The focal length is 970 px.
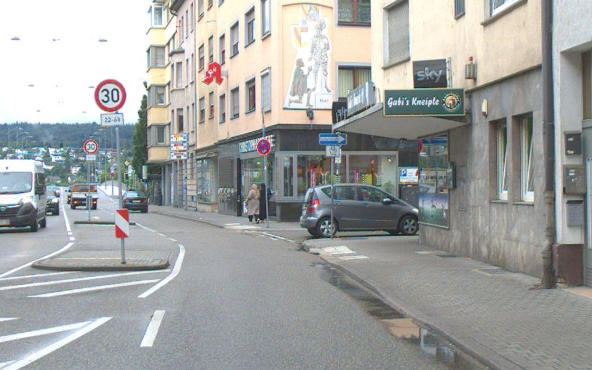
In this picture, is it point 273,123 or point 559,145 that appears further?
point 273,123

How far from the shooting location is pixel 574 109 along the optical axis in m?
13.7

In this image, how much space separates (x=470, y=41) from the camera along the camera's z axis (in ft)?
61.6

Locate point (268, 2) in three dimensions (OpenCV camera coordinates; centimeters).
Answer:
(-113, -737, 4101)

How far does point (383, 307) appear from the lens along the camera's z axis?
12739 millimetres

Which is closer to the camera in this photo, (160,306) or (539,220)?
(160,306)

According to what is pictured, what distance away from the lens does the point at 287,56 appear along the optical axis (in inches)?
1566

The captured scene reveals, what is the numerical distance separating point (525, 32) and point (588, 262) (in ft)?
12.3

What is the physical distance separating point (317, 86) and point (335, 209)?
1242cm

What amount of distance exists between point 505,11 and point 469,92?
227 centimetres

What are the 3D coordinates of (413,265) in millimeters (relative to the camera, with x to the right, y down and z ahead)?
(2198, 1423, 18084)

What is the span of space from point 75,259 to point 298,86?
68.1ft

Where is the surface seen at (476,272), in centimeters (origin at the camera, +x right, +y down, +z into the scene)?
(305, 141, 1639)

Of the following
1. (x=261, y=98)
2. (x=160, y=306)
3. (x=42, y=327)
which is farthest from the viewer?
(x=261, y=98)

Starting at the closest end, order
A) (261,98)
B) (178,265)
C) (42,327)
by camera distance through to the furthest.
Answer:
(42,327) → (178,265) → (261,98)

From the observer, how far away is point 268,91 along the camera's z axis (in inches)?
1643

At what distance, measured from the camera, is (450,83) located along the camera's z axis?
2016 centimetres

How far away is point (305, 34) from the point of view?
40.0m

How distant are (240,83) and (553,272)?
3576 cm

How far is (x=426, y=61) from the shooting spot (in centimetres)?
2151

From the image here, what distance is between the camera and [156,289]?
48.2 feet

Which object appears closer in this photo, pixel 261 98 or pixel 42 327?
pixel 42 327

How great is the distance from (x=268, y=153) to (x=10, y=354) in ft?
92.8
